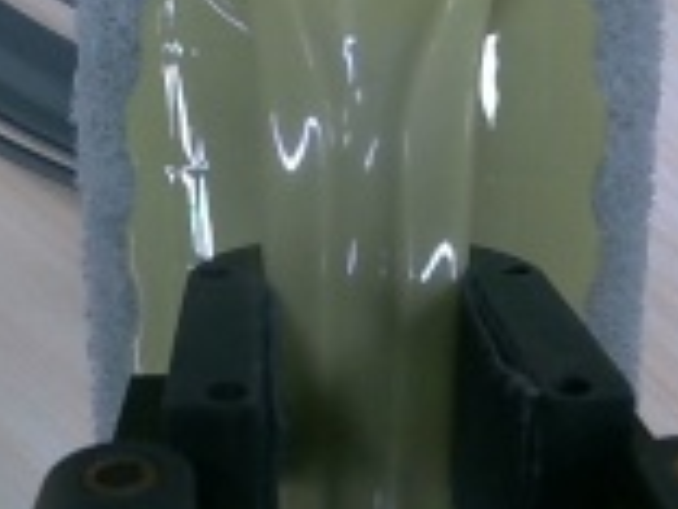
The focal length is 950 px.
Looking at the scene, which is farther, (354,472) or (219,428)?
(354,472)

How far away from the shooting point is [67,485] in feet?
0.227

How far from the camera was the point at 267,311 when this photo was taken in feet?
0.307

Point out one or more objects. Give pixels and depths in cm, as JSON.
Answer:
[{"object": "scrubber", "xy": [362, 10], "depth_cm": 9.9}]

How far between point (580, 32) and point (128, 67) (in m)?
0.057

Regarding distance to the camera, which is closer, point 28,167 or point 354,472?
point 354,472

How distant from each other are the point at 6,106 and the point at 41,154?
0.60 inches

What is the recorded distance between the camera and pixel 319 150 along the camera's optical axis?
0.320 feet

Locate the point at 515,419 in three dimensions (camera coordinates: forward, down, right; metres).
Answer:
(0.080, 0.014, 0.015)

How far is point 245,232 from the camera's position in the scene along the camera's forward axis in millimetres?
115

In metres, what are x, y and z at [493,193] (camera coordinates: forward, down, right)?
(0.120, -0.008, 0.019)

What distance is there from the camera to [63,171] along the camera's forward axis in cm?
24.7

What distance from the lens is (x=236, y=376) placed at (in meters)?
0.079

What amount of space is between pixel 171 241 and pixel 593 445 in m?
0.064

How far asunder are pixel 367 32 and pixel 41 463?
20.6cm

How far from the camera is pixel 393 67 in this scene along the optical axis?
3.86 inches

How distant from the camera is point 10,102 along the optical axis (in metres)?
0.243
